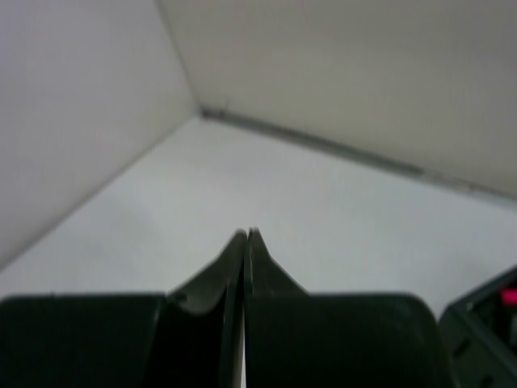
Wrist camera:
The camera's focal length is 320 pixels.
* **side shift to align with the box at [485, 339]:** Right by 208 millimetres
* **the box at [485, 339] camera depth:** 284 millimetres
